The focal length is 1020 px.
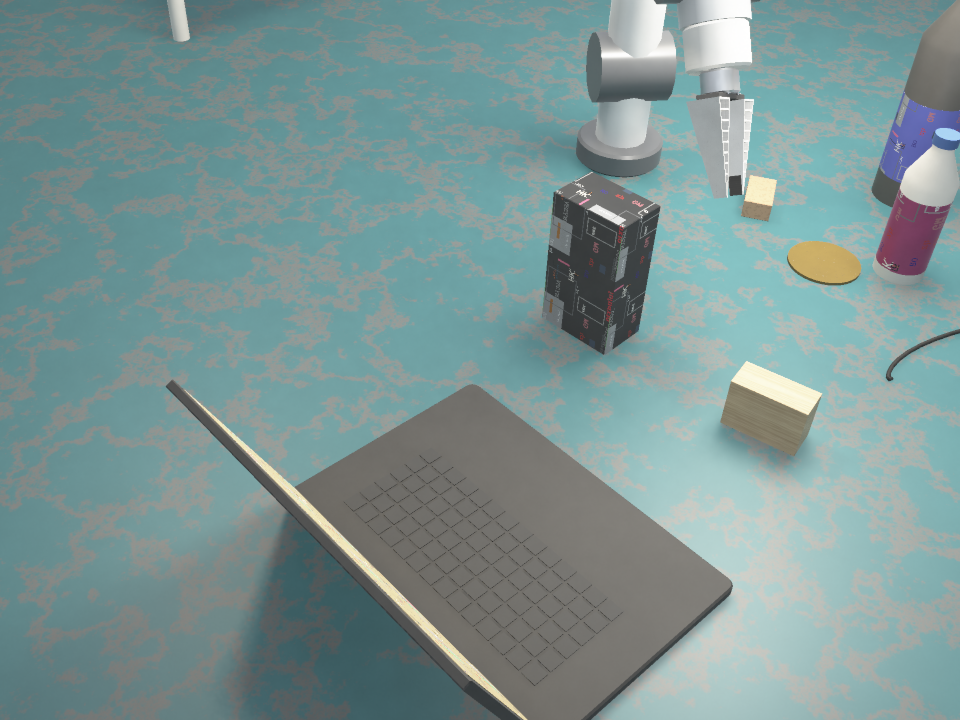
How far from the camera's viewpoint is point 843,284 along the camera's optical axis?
130.1cm

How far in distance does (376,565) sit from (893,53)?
4.729 ft

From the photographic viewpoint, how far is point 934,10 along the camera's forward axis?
6.545ft

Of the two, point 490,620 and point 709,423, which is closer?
point 490,620

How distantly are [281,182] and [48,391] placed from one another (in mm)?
478

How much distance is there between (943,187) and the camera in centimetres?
121.3

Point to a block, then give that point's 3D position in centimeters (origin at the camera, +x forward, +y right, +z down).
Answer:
[770,408], at (105.2, 30.0, 5.0)

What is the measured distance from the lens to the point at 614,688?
2.769ft

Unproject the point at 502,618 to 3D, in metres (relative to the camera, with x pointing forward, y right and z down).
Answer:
(0.891, 0.020, 0.226)

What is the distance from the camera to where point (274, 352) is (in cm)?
116.5

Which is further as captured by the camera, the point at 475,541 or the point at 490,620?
the point at 475,541

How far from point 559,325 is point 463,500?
0.30m

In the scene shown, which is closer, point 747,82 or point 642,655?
point 642,655

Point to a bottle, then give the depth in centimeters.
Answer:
(919, 212), 123.7 centimeters

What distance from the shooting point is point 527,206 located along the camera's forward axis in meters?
1.41

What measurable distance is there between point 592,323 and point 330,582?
0.43 meters

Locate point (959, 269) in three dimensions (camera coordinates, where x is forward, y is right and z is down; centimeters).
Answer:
(133.5, 62.9, -11.9)

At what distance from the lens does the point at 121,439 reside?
1.05 meters

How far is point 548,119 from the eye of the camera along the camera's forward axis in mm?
1606
